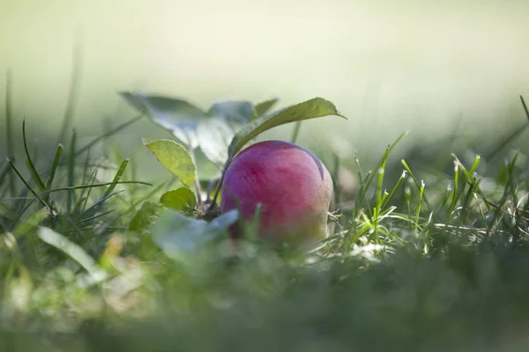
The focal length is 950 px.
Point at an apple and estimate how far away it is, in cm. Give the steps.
Location: (279, 192)
Edge pixels: (232, 161), (327, 227)
Size in the image = sqrt((327 - 232)^2 + (227 - 161)^2) = 116 px
Real size ≈ 6.8 cm
Distance from the camera = focal length * real size / size in the image = 950 * 6.8 / 116 = 55.7 cm
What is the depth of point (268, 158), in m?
0.560
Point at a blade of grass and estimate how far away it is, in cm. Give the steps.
Location: (10, 129)
Edge pixels: (8, 70), (11, 196)
Size in the image = sqrt((11 - 8)^2 + (196 - 70)^2) = 126 px
Real size ≈ 8.6 cm
Distance from the camera = focal length * real size / size in the image = 950 * 8.6 / 126 = 64.8 cm
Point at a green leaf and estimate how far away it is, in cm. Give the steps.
Location: (281, 120)
Edge pixels: (229, 145), (331, 102)
Size in the image = sqrt((331 - 229)^2 + (145 - 102)^2) = 111 px
Real size ≈ 6.6 cm
Distance from the camera = focal length * real size / size in the image = 950 * 6.6 / 111 = 56.5 cm
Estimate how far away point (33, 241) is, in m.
0.545
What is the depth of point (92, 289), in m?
0.494
